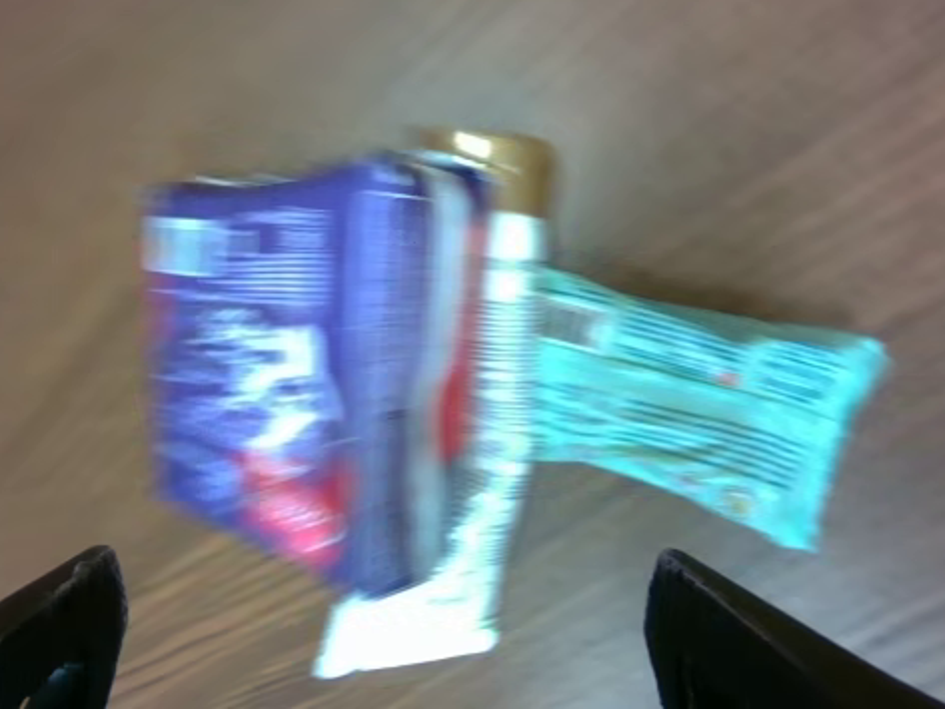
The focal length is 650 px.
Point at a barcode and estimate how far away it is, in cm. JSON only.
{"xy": [184, 240], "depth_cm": 21.7}
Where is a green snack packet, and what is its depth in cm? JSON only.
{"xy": [700, 400], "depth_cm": 22.4}
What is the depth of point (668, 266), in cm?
24.1
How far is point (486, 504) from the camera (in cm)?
23.4
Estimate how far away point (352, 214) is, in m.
0.167
